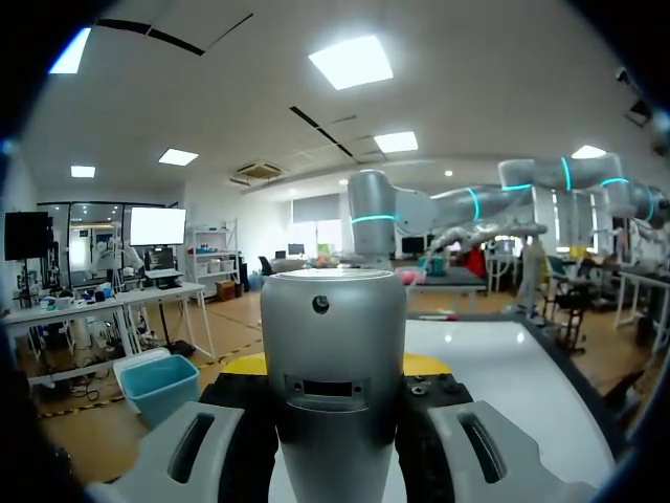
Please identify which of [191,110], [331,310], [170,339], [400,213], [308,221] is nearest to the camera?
[331,310]

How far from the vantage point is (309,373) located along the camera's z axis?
0.209ft

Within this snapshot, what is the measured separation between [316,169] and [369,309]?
463.6cm

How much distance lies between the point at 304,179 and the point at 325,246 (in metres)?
2.581

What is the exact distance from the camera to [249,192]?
16.372 ft

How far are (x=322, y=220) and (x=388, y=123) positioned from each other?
318.4cm

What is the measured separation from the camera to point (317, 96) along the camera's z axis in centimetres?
189.9

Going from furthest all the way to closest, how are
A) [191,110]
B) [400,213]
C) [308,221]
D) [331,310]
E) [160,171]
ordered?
[308,221] → [160,171] → [191,110] → [400,213] → [331,310]

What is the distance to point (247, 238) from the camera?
17.146ft

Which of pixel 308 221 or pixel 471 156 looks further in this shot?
pixel 308 221

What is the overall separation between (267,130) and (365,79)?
1546 millimetres

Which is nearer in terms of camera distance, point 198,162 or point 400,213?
point 400,213

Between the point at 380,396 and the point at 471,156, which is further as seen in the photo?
the point at 471,156

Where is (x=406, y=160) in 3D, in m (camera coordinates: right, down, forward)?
(1.215, -1.796, 3.648)

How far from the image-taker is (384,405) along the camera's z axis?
0.218ft

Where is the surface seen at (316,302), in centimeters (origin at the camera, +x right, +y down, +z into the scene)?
(-0.7, 1.3, 6.5)

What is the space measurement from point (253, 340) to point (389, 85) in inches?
123.50

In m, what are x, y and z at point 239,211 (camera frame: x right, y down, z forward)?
(-2.508, -1.193, 5.027)

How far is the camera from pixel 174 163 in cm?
276.1

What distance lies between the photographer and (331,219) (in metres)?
5.297

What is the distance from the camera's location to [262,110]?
2029 mm

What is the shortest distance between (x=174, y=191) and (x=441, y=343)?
5752mm

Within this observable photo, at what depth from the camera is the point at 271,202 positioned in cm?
578.4
